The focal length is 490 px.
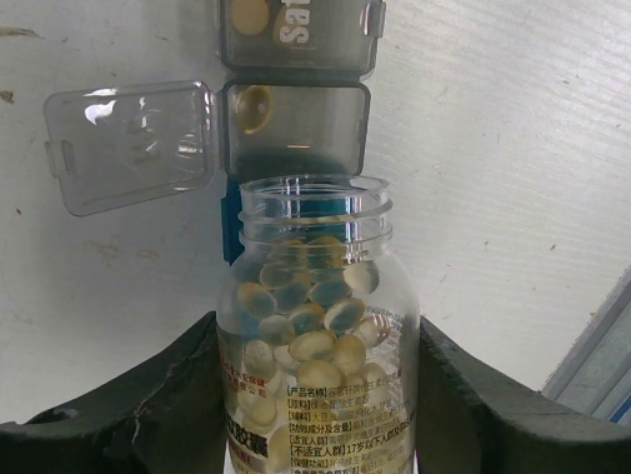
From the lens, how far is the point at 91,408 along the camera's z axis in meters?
0.075

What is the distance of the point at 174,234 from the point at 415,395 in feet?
0.311

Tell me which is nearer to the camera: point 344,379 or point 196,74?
point 344,379

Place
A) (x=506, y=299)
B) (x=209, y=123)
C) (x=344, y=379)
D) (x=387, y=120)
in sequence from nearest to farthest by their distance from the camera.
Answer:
(x=344, y=379), (x=209, y=123), (x=387, y=120), (x=506, y=299)

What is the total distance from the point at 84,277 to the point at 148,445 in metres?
0.109

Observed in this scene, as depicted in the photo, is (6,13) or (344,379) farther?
(6,13)

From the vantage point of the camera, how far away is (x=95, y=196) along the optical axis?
0.113 m

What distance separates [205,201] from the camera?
6.33 inches

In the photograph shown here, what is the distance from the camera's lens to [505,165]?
0.557ft

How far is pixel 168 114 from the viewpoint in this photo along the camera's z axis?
0.118 m

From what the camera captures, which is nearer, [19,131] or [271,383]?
[271,383]

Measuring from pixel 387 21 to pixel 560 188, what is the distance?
89 mm

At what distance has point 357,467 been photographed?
0.104 meters

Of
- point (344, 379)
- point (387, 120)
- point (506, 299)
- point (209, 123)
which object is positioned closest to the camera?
point (344, 379)

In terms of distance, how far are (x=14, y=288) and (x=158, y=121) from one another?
93 millimetres

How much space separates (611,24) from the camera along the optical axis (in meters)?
0.151

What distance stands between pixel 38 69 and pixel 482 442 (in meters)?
0.141

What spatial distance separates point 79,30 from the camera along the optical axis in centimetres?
13.2

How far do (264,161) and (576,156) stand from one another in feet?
0.369

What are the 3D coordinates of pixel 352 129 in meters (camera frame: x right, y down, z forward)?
(0.010, -0.029, 0.135)

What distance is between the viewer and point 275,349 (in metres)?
0.101

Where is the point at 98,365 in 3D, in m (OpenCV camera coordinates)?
(-0.084, 0.050, 0.187)

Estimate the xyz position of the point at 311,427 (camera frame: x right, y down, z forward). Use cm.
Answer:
(-0.1, 4.0, 10.2)
